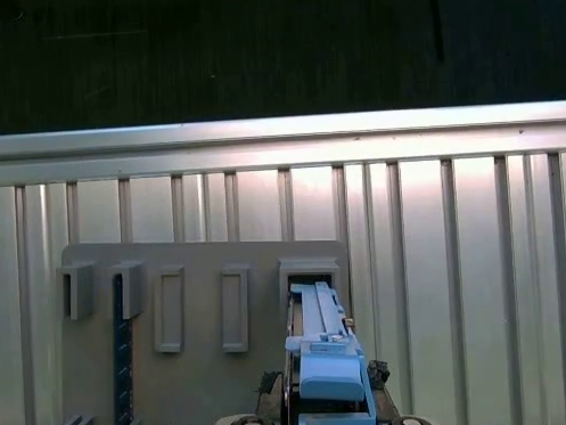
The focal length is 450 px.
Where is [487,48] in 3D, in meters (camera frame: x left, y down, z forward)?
(-0.514, -0.411, 1.105)

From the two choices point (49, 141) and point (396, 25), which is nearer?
point (49, 141)

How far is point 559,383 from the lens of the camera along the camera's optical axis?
325mm

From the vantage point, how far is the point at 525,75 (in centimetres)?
110.1

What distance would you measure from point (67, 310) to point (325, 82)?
919mm

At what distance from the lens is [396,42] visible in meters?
1.11

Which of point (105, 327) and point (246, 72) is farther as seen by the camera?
point (246, 72)

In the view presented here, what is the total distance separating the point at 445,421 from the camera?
12.94 inches

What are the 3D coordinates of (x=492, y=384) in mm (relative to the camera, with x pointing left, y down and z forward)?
(-153, 126, 327)

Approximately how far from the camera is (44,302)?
33.5cm

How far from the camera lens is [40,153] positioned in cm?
33.5

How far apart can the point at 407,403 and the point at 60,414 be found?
0.833 ft

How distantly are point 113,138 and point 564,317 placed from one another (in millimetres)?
356

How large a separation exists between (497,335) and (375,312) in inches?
3.58

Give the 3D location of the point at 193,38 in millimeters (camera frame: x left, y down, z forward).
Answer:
(224, -435, 1119)

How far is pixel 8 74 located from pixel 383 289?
1.18 m

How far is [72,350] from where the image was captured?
329 millimetres

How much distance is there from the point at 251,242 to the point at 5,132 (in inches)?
42.46

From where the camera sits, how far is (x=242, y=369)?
0.32 meters

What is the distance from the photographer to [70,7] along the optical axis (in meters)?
1.13
